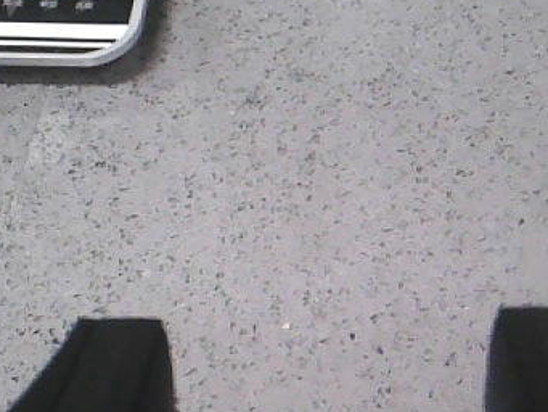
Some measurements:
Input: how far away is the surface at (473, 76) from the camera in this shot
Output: Around 31.6 centimetres
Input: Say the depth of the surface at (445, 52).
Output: Around 32.2 centimetres
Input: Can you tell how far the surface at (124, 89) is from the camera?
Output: Around 32.3 centimetres
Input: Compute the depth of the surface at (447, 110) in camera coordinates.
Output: Around 30.8 centimetres
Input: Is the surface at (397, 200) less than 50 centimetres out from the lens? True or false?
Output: True
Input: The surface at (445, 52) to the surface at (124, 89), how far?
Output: Around 13.3 centimetres
